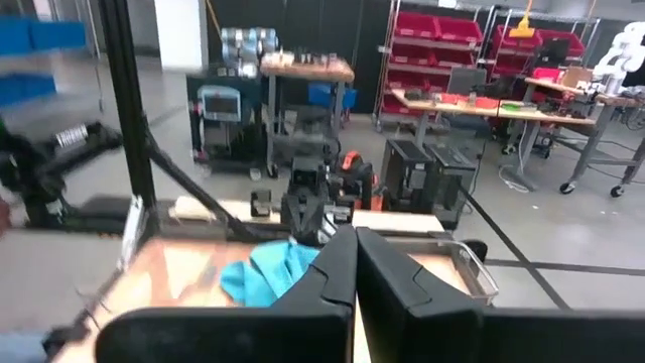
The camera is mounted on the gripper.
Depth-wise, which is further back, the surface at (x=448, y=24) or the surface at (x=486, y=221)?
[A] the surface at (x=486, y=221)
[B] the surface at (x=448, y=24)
B
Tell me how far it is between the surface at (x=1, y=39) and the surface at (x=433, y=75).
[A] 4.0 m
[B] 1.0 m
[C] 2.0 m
A
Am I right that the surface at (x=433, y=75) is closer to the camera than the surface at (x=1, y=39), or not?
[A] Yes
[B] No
B
